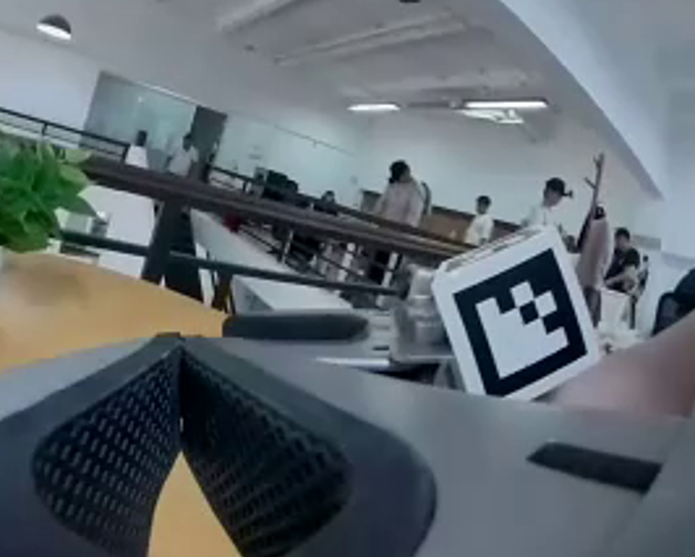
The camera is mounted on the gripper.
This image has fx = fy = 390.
line length pixel (82, 56) to the potted green plant @ (1, 215) - 636 cm
depth order pixel (296, 150) vs the potted green plant @ (1, 215) - farther - pixel (296, 150)
Euclidean pixel (226, 14)–pixel (296, 150) - 274 cm
distance from camera to pixel (16, 22) - 363 cm
far object pixel (526, 1) vs pixel (239, 64) - pixel (239, 64)
pixel (82, 56) depth (from camera) - 453 cm
camera depth of pixel (226, 14) - 523 cm
